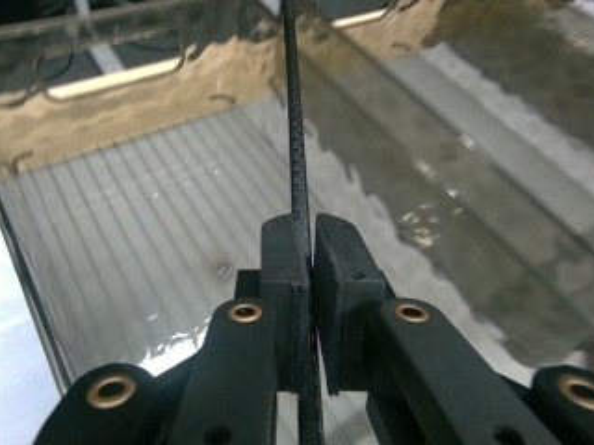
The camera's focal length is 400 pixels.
Estimate the camera's range to the point at (496, 180). Report lengths in centimeters. Just the number.
Answer:
18.2
Which has the larger distance to the camera, the point at (394, 317) or the point at (383, 197)?
Answer:
point at (383, 197)
Which is closer: the point at (362, 147), the point at (219, 355)?
Answer:
point at (219, 355)
Find the distance between the point at (54, 225) and the camera. Report lengths in centimeters. Just the number.
Answer:
20.9
